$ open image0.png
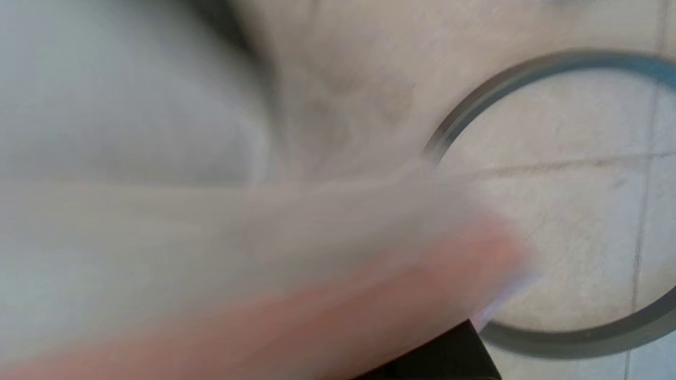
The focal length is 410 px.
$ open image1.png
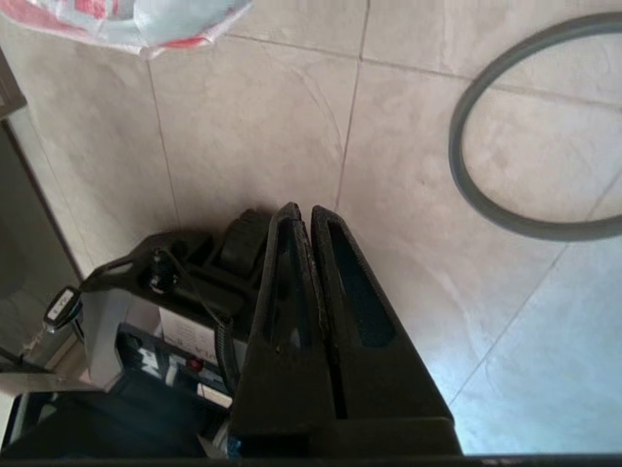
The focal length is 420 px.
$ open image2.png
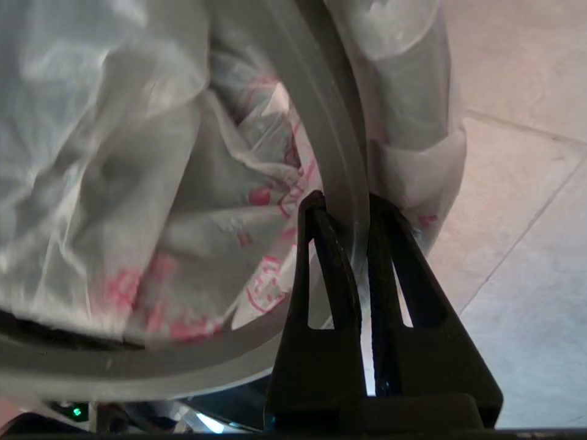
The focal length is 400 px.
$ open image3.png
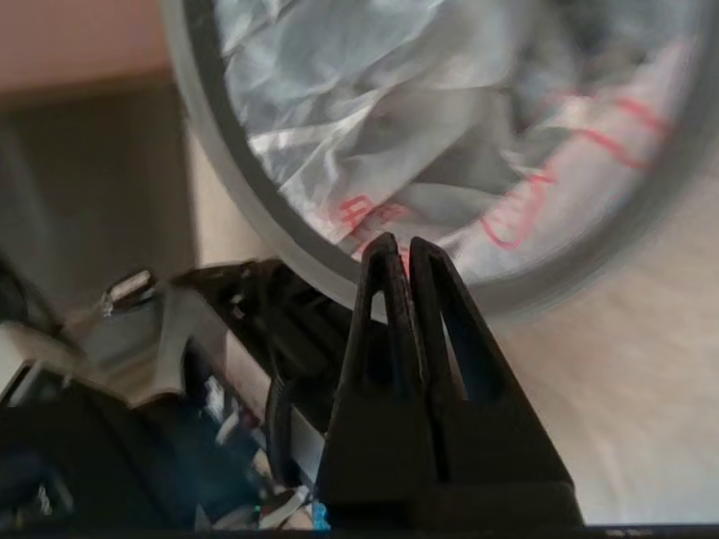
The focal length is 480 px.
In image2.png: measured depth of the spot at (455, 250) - 18.7 inches.
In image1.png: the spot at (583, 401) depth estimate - 29.2 inches.
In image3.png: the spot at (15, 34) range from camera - 24.5 inches.
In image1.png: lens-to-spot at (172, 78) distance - 22.9 inches.
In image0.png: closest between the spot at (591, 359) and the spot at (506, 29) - The spot at (506, 29).
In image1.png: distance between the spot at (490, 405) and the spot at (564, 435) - 5.5 inches.
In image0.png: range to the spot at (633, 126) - 11.8 inches.
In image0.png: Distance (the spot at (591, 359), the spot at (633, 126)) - 8.2 inches.
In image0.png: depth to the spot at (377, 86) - 11.9 inches.
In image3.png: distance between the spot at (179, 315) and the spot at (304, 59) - 15.4 inches.
